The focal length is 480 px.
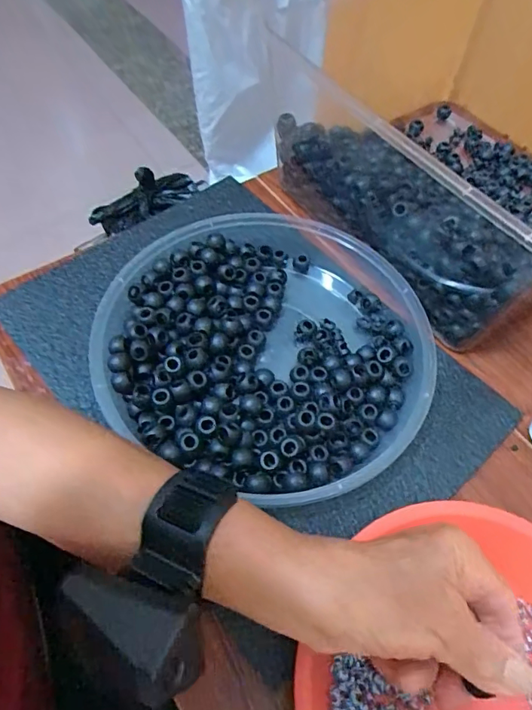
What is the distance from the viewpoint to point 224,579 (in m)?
0.22

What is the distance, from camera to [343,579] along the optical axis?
202 mm

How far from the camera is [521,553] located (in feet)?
0.97

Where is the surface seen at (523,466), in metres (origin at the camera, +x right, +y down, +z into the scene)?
(0.186, 0.081, 0.348)

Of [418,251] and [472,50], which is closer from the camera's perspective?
[418,251]

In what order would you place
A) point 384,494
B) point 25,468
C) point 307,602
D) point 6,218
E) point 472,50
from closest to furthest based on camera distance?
point 307,602 → point 25,468 → point 384,494 → point 472,50 → point 6,218

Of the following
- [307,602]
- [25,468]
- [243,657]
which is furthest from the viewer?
[243,657]

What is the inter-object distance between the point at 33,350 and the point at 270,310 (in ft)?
0.60

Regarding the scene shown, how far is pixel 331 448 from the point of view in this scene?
12.65 inches

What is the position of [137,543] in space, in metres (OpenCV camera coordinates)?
(-0.061, 0.090, 0.230)

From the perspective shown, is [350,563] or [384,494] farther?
[384,494]

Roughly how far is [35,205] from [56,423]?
1.46 m

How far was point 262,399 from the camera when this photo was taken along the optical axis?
33.7 cm

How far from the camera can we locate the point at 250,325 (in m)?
0.37

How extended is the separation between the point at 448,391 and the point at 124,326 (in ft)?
0.81

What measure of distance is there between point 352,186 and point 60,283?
0.811ft

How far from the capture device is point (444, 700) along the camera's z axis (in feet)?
0.74

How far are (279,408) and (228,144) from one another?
86.1cm

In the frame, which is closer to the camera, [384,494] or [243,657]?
[243,657]

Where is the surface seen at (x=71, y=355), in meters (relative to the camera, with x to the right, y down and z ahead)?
(-0.146, 0.000, 0.360)

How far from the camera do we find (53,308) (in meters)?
0.38

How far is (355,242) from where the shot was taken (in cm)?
39.4

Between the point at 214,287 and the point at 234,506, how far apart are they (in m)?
0.20
